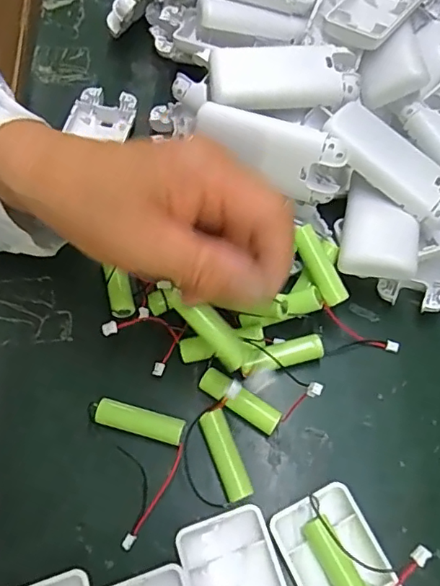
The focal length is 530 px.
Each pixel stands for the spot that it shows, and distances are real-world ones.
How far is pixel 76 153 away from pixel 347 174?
0.608 feet

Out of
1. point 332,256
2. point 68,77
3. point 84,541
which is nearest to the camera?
point 84,541

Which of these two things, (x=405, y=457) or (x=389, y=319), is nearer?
(x=405, y=457)

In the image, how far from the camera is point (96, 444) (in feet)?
0.991

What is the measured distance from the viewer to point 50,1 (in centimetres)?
44.4

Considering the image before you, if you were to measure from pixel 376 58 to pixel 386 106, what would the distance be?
0.135ft

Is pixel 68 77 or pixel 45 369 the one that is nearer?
pixel 45 369

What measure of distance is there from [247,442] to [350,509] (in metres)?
0.065

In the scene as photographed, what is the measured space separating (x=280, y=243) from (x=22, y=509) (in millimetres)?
199

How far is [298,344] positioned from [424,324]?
0.283ft

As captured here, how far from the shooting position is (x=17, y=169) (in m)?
0.247

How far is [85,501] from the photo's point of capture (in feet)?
0.945

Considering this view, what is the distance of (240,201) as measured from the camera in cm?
22.1

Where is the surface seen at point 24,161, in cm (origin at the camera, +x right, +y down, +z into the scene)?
(-9.2, -6.2, 24.9)

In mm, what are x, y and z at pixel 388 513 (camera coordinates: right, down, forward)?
(90, 118, 284)

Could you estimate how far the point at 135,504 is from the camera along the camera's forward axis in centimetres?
28.9

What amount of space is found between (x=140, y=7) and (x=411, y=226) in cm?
28.1

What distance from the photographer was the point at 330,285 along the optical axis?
0.306m

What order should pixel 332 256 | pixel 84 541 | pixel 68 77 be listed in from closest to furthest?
pixel 84 541 → pixel 332 256 → pixel 68 77

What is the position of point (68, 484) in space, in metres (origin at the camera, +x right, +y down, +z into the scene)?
(-0.083, 0.105, 0.291)

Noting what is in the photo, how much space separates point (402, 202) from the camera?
12.33 inches

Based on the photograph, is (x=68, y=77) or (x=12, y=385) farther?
(x=68, y=77)

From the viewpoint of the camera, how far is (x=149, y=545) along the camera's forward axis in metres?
0.281
